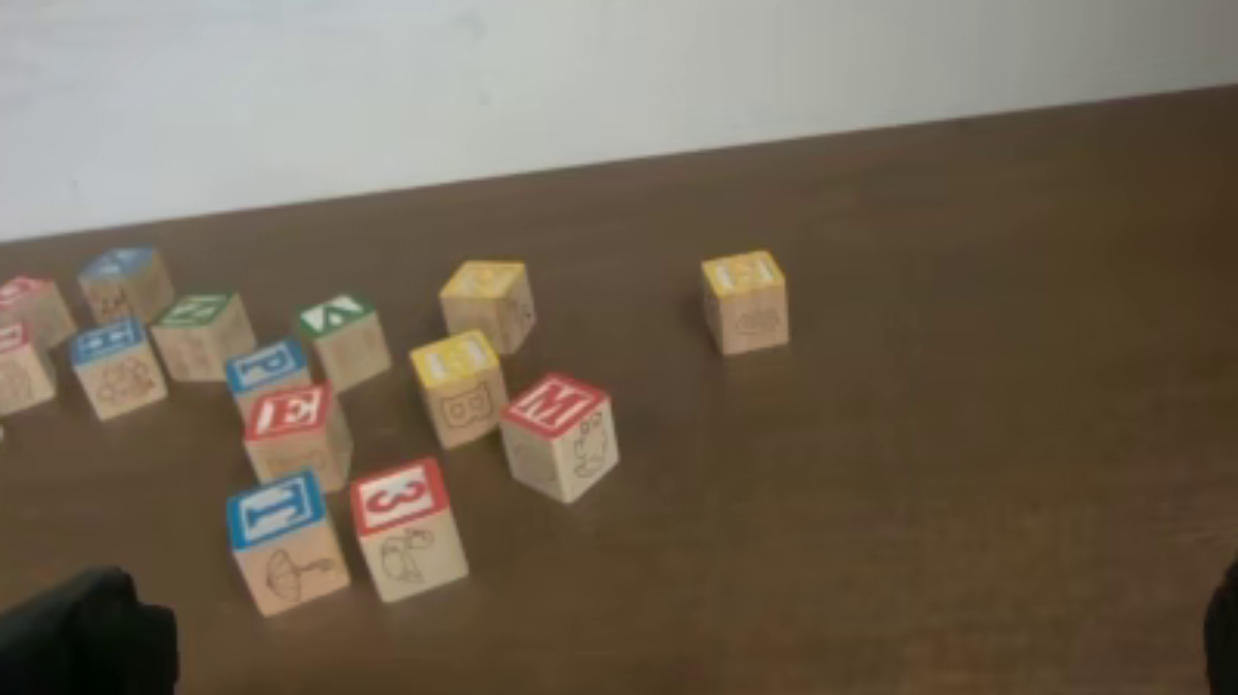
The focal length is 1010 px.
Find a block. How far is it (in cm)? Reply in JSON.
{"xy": [280, 529], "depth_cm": 32.4}
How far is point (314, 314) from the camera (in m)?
0.448
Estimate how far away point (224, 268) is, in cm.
56.4
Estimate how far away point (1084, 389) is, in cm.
38.3
